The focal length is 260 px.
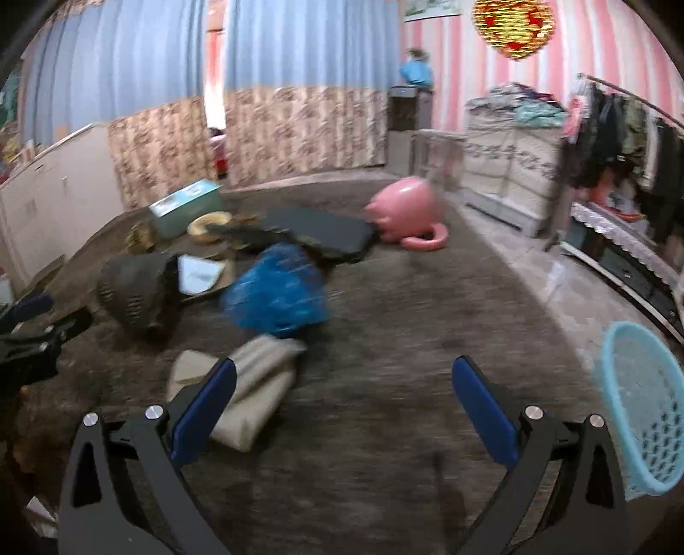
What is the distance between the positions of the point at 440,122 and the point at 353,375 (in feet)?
9.590

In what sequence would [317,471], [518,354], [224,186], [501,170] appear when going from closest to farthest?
[317,471] → [518,354] → [501,170] → [224,186]

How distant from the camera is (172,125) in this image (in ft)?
5.157

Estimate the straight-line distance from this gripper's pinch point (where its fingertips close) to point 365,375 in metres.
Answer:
0.056

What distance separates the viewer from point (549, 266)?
4.153 ft

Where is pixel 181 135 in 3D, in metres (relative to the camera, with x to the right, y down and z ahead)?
(-1.364, -1.219, 1.664)

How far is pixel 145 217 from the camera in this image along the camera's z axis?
40.2 cm

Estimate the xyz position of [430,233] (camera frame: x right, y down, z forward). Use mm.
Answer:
(112, -60, 321)

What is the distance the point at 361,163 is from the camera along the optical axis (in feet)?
9.110

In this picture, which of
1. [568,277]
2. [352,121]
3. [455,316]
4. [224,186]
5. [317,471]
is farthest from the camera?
[352,121]

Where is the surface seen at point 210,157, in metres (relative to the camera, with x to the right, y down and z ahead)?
(-1.161, -1.073, 1.905)

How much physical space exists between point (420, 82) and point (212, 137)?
2115 millimetres

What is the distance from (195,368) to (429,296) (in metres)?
0.208

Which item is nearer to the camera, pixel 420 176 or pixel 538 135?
pixel 538 135

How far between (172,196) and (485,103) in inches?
79.86

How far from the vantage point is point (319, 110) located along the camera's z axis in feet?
7.304

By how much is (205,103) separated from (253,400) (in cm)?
242.2

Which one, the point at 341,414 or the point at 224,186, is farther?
the point at 224,186

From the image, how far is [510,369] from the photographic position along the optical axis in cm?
16.6

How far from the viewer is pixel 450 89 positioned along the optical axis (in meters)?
1.988

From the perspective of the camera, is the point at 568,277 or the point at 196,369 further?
the point at 568,277

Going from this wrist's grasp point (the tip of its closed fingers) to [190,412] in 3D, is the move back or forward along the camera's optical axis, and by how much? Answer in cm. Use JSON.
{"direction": "back", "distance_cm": 6.4}

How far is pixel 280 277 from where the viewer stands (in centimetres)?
17.8

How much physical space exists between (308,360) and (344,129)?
2.811 metres

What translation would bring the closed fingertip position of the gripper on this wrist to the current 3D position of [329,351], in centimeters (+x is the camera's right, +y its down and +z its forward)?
(-1.1, 1.7, 6.3)

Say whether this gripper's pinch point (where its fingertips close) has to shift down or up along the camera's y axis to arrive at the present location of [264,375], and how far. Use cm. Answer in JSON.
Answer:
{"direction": "down", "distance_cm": 2.2}

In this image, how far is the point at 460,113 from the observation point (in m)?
2.048
